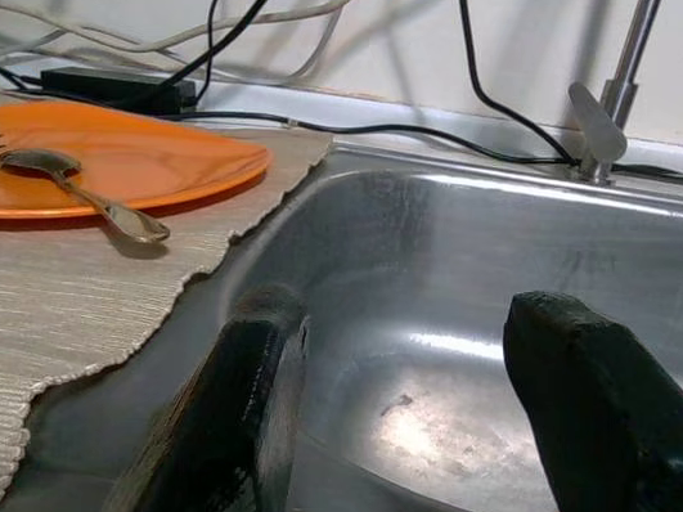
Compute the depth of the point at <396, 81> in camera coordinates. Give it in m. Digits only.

0.531

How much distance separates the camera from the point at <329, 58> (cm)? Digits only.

53.3

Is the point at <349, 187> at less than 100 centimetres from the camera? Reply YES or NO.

YES

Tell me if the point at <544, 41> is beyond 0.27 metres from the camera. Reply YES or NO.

YES

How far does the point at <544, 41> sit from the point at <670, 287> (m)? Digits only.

0.258

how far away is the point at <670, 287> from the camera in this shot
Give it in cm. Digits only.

44.4

